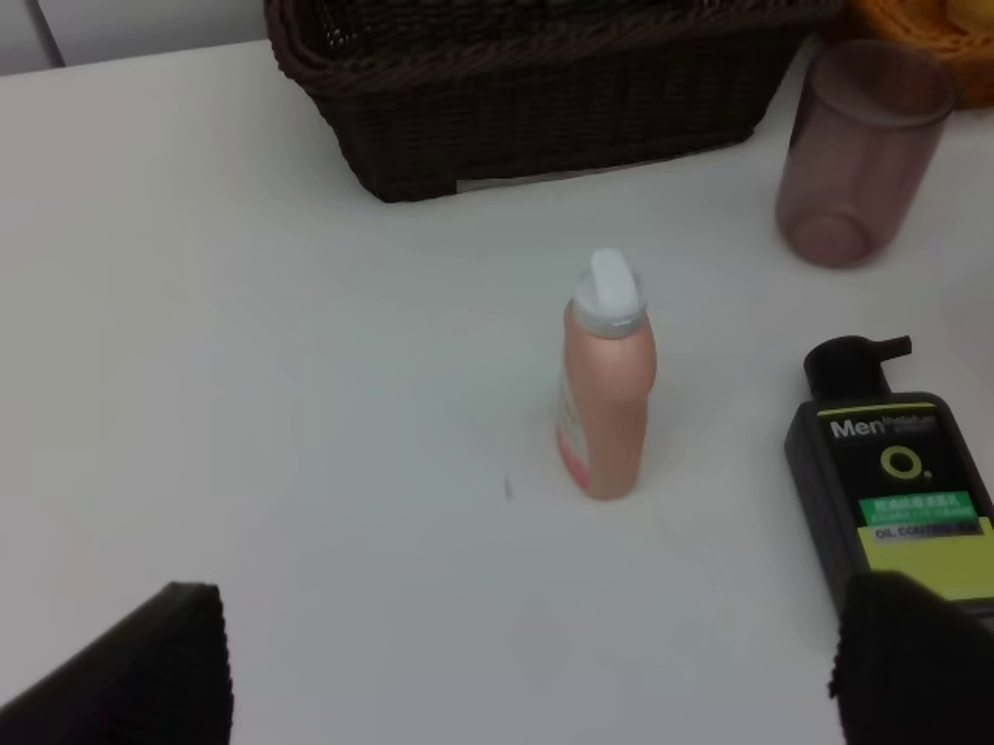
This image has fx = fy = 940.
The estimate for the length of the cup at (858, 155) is 109 millimeters.
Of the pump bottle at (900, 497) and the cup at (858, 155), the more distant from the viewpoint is the cup.
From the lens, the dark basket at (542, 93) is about 485 millimeters away.
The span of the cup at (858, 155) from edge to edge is 63 millimeters.
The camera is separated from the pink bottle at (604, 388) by 357 millimeters.
